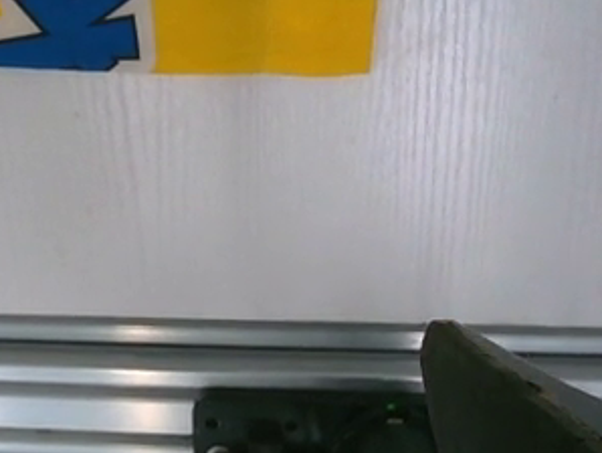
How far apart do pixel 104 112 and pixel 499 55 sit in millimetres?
171

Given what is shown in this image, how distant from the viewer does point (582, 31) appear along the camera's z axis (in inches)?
13.31

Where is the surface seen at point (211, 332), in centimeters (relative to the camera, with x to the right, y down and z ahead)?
(-4.5, 5.3, 39.2)

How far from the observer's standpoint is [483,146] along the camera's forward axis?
35.7cm

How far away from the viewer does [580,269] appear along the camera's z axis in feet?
1.259

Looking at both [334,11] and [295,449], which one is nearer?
[334,11]

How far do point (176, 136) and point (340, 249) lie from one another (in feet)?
0.304

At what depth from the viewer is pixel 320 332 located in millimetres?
395

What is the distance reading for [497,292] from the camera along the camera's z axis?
387mm

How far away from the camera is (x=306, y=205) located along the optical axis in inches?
14.37

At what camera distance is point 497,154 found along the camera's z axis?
14.13 inches

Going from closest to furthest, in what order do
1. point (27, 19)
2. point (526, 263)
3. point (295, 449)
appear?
1. point (27, 19)
2. point (526, 263)
3. point (295, 449)

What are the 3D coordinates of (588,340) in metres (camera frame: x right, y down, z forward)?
(0.138, 0.055, 0.401)

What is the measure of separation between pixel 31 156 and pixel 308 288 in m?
0.144

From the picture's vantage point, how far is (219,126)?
0.348 m

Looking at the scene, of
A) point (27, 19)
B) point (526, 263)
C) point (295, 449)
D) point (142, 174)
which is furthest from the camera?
point (295, 449)

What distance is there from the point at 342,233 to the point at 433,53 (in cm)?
9.0

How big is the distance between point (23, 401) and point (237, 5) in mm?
232

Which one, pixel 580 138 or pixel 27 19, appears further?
pixel 580 138

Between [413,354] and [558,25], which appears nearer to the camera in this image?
[558,25]

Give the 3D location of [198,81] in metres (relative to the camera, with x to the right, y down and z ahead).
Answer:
(-0.045, -0.063, 0.340)

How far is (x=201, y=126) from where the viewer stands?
34.8 centimetres

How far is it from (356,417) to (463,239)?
0.333ft
